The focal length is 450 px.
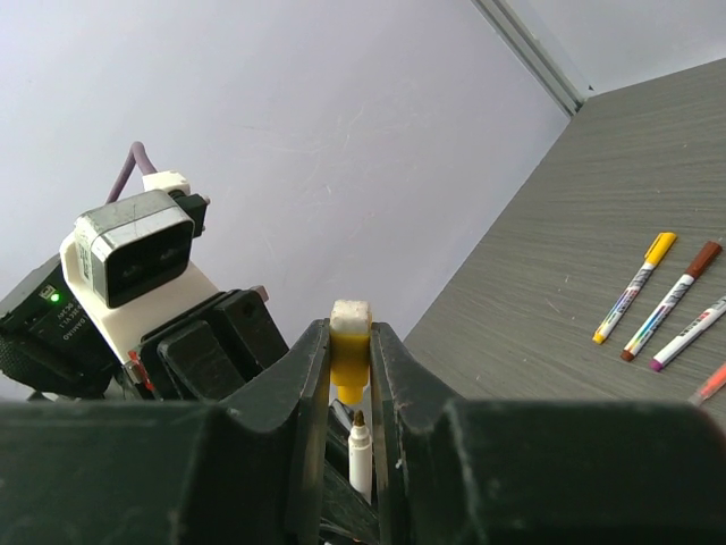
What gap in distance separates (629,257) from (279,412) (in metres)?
0.535

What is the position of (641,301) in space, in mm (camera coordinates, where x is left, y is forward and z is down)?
(-290, 450, 24)

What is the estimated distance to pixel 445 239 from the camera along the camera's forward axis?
83.7 centimetres

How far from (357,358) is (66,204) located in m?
0.688

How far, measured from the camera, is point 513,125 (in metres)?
0.839

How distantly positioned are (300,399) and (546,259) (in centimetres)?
59.9

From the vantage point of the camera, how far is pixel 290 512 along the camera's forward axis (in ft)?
0.214

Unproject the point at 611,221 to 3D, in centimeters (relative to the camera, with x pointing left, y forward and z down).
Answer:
(-32.2, 55.7, -7.0)

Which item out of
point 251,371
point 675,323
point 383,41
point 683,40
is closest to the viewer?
point 251,371

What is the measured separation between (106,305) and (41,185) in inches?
22.98

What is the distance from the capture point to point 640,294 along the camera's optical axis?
0.457 meters

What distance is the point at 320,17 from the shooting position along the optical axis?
2.339ft

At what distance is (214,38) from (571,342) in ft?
2.154

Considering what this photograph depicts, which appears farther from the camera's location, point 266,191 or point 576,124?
point 576,124

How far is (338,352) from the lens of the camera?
5.35 inches

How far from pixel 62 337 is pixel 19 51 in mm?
598

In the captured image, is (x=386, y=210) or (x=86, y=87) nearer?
(x=86, y=87)

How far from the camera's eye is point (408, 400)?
8.2cm

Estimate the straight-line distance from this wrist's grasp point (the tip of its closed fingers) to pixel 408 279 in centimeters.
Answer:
68.7

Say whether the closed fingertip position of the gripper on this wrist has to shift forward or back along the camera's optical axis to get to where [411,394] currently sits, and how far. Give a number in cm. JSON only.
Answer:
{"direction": "back", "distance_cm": 6.4}

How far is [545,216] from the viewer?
682 mm

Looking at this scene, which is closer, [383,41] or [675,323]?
[675,323]

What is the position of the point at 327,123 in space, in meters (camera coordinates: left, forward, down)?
(0.049, 0.743, -0.258)

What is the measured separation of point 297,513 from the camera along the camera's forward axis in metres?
0.067

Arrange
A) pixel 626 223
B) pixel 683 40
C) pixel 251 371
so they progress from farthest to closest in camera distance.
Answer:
pixel 683 40
pixel 626 223
pixel 251 371

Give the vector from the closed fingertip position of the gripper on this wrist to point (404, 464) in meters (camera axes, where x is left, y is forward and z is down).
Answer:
(-0.007, -0.101, 0.003)

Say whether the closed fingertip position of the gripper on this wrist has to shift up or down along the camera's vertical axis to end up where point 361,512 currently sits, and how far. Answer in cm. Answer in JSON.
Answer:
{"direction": "down", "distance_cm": 7.9}
